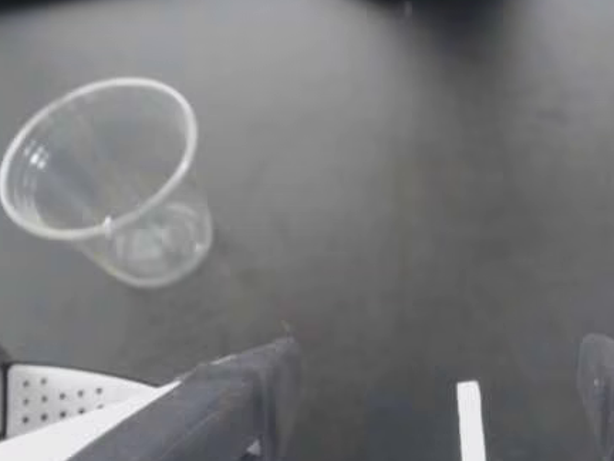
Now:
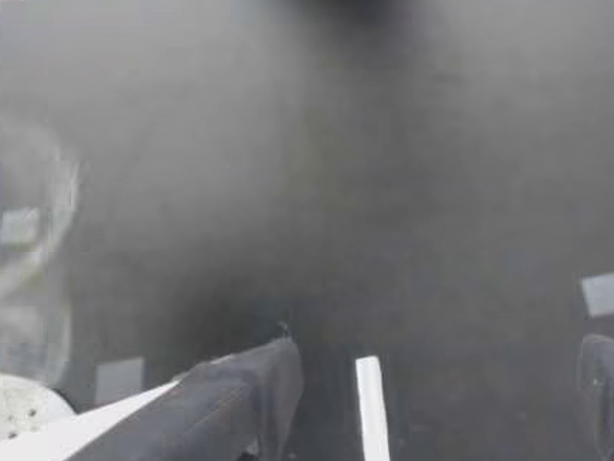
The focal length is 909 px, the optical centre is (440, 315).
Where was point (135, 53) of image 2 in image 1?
[260, 84]
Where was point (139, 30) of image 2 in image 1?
[264, 63]
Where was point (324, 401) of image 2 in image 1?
[427, 420]
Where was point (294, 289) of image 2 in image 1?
[402, 312]
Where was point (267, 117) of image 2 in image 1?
[381, 148]
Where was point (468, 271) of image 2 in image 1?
[567, 301]
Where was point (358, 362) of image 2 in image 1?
[459, 386]
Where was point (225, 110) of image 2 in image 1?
[341, 140]
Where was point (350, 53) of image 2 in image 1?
[460, 89]
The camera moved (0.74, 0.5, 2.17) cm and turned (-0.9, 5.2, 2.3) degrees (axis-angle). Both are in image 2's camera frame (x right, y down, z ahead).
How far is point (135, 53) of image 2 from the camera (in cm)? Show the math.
Match in image 1: (260, 84)
Lens distortion: small
Corrected for the turn = (260, 84) rotated by (0.9, -5.2, -2.3) degrees = (162, 73)
Parallax in x = 162 - 135 = 27 px
Pixels from centre = 162 - 440 = -278 px
Depth = (focal length * move right - pixels from centre * move ahead) / parallax = (909 * 0.74 - (-278) * 2.17) / 27 = (672.66 - (-603.26)) / 27 = 1275.92 / 27 = 47.3 cm
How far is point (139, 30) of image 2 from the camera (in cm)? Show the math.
Match in image 1: (264, 63)
Lens distortion: small
Corrected for the turn = (264, 63) rotated by (0.9, -5.2, -2.3) degrees = (165, 51)
Parallax in x = 165 - 139 = 26 px
Pixels from centre = 165 - 440 = -275 px
Depth = (focal length * move right - pixels from centre * move ahead) / parallax = (909 * 0.74 - (-275) * 2.17) / 26 = (672.66 - (-596.75)) / 26 = 1269.41 / 26 = 48.8 cm
